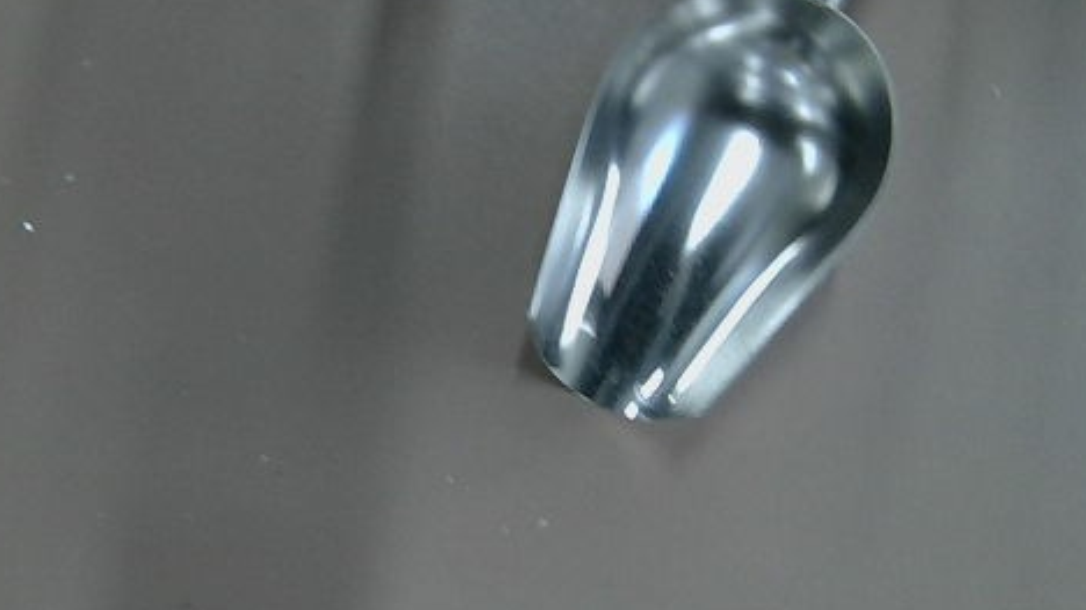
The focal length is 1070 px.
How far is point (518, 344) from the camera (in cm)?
38.4
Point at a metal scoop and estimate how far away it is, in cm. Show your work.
Position in the image: (732, 154)
Edge pixels: (626, 45), (882, 173)
Size in the image = sqrt((882 - 626)^2 + (173 - 45)^2) = 286 px
Physical size ≈ 9.3 cm
Depth = focal length * physical size / size in the image = 1070 * 9.3 / 286 = 34.8 cm
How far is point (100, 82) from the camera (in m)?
0.391
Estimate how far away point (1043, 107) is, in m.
0.387
